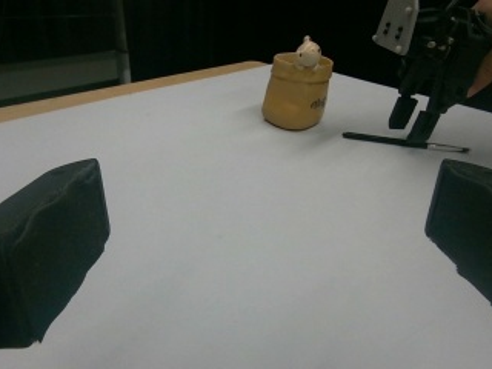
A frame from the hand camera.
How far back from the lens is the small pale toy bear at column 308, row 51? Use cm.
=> 36.2 centimetres
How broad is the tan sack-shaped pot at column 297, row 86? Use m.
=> 0.074 metres
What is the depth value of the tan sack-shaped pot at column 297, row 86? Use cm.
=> 39.0 centimetres
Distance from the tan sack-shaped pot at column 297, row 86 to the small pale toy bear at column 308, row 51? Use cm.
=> 4.2 centimetres
